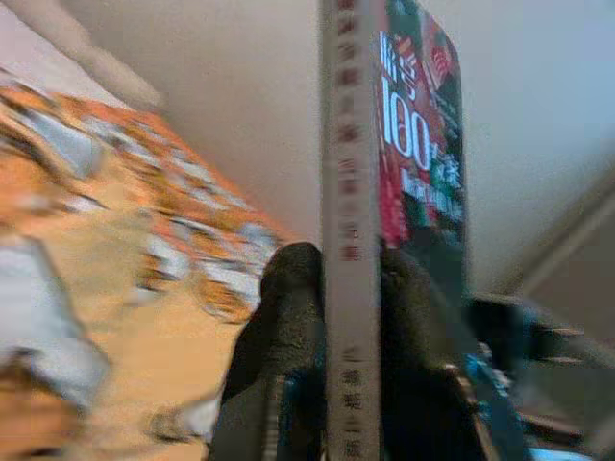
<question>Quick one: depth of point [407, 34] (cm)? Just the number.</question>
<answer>13.8</answer>
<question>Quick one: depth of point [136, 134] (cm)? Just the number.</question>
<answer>114.4</answer>
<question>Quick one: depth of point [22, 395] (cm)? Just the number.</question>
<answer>31.0</answer>
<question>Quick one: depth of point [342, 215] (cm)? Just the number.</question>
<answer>6.9</answer>
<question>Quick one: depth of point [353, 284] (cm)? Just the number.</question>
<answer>6.8</answer>
